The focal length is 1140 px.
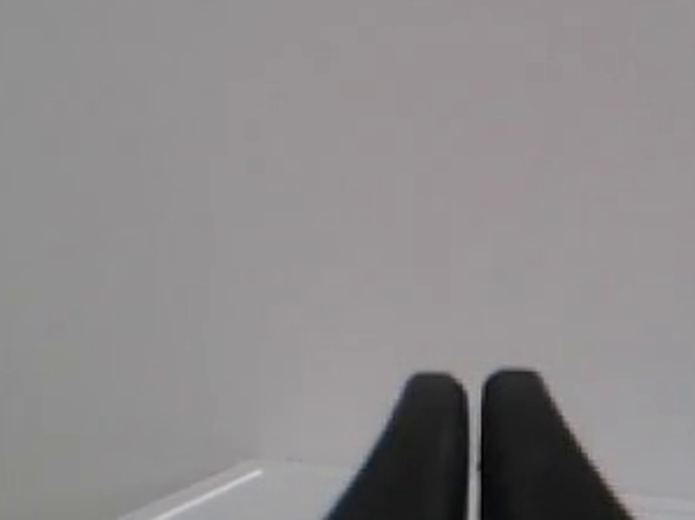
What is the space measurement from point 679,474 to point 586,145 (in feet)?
0.59

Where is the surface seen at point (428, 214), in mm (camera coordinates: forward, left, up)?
(629, -44, 25)

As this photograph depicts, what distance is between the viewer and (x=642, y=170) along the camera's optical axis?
1.888ft

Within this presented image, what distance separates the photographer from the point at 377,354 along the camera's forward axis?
2.165 feet

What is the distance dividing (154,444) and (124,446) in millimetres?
22

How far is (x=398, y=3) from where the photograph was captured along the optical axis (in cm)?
61.2

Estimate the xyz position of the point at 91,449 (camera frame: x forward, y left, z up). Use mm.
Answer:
(755, 156, -115)

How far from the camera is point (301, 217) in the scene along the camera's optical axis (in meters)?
0.66

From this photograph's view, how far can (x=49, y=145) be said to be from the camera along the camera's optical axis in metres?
0.72

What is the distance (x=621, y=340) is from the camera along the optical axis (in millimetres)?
599

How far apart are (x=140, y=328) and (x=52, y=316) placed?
0.06 m

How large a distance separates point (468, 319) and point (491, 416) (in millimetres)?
531

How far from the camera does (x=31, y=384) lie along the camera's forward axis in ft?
2.51

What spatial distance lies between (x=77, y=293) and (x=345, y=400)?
18.4cm

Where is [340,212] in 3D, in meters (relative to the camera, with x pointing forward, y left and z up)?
(0.651, 0.004, 0.027)

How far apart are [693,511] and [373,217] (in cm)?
23.3

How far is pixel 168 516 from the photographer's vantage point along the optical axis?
64.5 centimetres

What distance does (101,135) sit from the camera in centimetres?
70.7
